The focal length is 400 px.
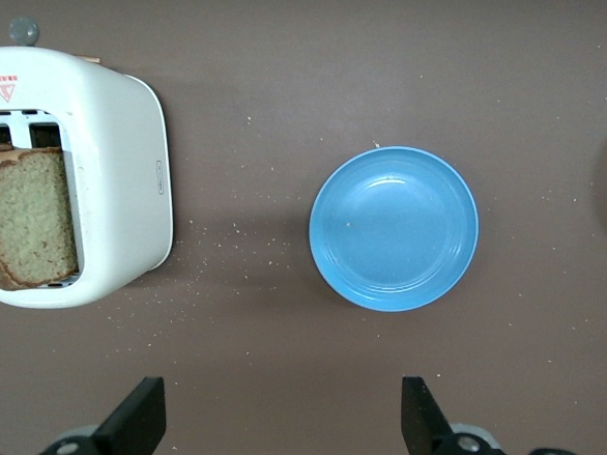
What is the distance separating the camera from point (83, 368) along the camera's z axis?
0.543 m

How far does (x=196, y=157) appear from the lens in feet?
1.602

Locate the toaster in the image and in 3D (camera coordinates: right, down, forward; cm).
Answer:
(110, 188), at (-16.6, -3.4, 34.8)

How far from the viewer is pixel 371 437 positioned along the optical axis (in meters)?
0.550

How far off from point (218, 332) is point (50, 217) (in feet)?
0.865

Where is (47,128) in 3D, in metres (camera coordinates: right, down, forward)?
(-0.221, -0.086, 0.348)

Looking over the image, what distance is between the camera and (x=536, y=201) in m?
0.485

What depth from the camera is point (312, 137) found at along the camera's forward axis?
1.575 feet

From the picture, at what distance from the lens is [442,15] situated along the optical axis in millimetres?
452

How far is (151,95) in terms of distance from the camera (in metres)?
0.453

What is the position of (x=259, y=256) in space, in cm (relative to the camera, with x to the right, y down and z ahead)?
(-5.5, 3.7, 50.8)

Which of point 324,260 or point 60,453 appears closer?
point 60,453

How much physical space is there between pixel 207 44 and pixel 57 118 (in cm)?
20.6

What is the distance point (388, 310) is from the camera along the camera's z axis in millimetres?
493

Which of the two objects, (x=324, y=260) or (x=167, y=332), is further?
(x=167, y=332)

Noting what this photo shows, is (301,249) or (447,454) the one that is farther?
(301,249)

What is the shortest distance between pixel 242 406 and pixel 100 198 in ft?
1.155

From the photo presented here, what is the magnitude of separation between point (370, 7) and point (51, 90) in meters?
0.336
